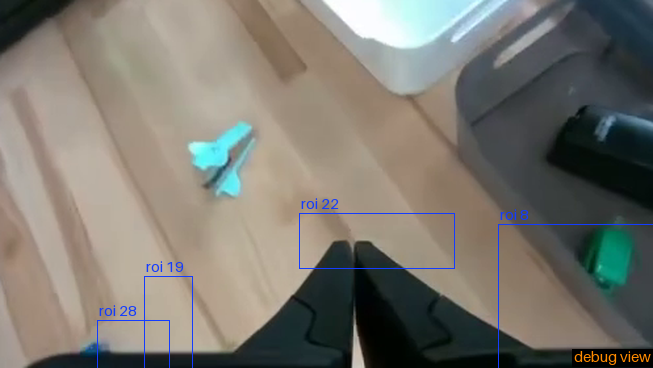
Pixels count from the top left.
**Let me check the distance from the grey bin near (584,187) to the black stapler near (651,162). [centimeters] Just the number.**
4.6

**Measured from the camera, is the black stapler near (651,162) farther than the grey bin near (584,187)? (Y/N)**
N.

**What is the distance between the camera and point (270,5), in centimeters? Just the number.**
36.0

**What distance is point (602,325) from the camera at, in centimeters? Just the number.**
25.5

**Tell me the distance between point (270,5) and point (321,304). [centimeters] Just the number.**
33.8

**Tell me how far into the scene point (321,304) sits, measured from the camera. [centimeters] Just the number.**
7.1

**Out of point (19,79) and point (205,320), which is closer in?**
point (205,320)

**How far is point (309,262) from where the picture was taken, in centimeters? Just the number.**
30.1

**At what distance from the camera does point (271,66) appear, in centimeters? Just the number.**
34.6

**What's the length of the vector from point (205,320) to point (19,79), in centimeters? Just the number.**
29.0

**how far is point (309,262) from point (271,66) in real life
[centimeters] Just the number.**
15.9

